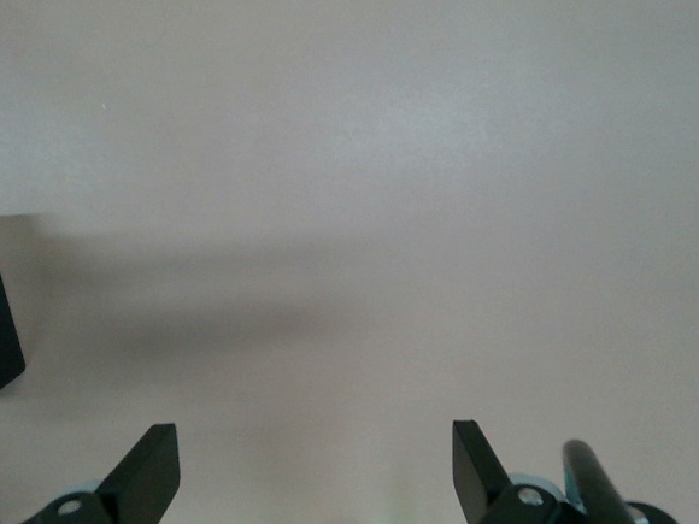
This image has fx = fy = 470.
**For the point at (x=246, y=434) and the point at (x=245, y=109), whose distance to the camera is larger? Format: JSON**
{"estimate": "point at (x=246, y=434)"}

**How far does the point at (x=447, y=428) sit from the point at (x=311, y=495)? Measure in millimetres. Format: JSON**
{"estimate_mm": 223}

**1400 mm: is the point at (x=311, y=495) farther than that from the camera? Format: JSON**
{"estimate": false}

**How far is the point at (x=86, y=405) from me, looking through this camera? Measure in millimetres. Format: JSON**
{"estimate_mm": 654}

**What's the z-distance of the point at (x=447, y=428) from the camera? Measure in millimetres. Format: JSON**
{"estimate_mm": 657}

